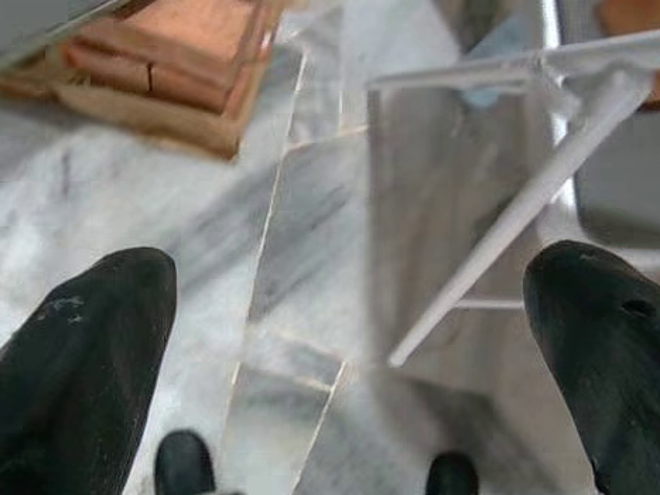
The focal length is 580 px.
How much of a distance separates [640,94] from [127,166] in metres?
0.618

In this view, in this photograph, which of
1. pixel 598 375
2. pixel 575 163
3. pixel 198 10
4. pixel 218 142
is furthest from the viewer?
pixel 218 142

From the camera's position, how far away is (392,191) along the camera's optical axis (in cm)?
83.3

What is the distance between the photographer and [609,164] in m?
0.421

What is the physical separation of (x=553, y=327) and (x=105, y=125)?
0.780 metres

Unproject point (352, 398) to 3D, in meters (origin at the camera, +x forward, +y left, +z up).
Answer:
(0.731, -0.028, -0.191)

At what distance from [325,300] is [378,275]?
8.3 centimetres

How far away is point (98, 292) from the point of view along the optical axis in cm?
7.6

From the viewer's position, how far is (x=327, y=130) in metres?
0.837

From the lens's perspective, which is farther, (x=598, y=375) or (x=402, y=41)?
(x=402, y=41)

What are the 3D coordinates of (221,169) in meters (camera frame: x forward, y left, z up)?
(0.785, 0.150, 0.107)

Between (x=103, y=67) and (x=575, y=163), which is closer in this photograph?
(x=575, y=163)

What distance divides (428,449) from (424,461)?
0.017 m

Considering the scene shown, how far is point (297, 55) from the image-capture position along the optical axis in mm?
860

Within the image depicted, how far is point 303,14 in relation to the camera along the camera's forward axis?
88.2cm

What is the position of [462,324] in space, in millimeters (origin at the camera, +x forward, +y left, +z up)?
(793, -182, -106)

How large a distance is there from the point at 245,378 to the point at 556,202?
0.441 metres

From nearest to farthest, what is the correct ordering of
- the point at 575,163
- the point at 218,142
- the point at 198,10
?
the point at 575,163
the point at 198,10
the point at 218,142

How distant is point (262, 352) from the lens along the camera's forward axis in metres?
0.725

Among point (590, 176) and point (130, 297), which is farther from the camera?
point (590, 176)

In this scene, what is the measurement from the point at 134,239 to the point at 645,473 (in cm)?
72.5

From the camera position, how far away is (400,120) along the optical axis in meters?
0.868

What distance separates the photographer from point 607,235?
422 mm
